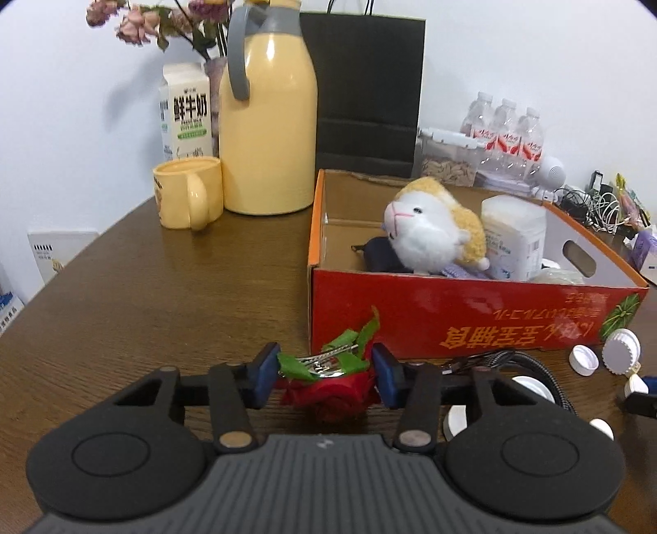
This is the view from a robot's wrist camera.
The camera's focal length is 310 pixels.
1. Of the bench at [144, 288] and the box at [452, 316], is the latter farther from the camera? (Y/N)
N.
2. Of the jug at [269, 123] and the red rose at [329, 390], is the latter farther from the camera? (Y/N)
N.
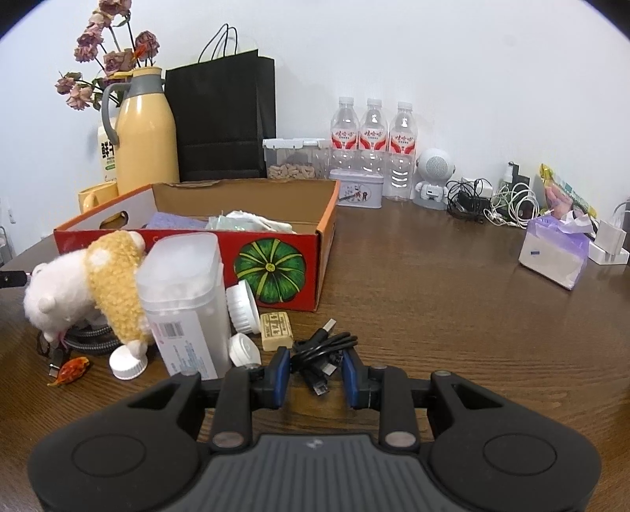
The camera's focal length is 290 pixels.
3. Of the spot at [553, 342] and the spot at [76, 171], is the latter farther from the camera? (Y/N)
Y.
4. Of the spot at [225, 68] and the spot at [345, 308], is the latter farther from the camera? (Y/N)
N.
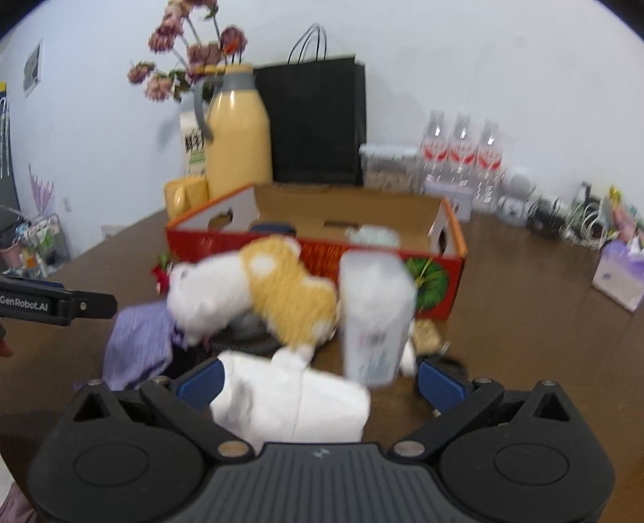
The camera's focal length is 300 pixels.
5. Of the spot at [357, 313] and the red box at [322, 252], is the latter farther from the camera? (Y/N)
Y.
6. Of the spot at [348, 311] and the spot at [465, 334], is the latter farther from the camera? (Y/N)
Y.
